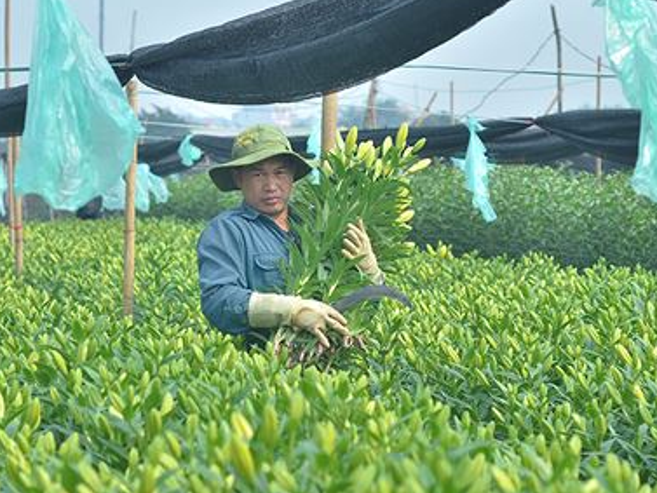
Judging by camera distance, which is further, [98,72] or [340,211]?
[98,72]

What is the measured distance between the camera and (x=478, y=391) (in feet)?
12.5

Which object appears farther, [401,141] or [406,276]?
[406,276]

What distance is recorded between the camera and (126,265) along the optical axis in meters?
6.02

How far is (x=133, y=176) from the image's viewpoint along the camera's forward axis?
19.7 ft

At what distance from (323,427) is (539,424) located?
1.28 m

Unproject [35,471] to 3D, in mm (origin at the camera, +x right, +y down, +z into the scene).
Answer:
(-586, 450, 2260)

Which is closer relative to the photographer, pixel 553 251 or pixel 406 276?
pixel 406 276

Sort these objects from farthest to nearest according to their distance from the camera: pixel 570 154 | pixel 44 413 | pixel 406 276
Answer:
1. pixel 570 154
2. pixel 406 276
3. pixel 44 413

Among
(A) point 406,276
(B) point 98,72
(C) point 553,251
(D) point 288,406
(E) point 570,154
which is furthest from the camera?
(C) point 553,251

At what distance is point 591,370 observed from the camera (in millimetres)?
3707

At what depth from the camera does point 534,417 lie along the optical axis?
3.33m

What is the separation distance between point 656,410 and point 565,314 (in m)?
1.56

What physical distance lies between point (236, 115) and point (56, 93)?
137 feet

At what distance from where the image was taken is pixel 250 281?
421 centimetres

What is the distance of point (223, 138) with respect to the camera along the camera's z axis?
16.4 meters

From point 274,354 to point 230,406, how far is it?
71 centimetres

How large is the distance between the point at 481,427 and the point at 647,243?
8899mm

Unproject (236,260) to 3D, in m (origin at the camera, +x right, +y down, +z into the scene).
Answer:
(-0.34, 0.05, 4.12)

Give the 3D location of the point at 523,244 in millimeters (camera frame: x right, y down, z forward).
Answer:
(2340, -20, 13501)

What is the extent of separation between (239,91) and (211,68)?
20cm

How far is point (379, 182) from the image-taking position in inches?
159

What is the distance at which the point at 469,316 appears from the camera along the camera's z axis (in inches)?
201
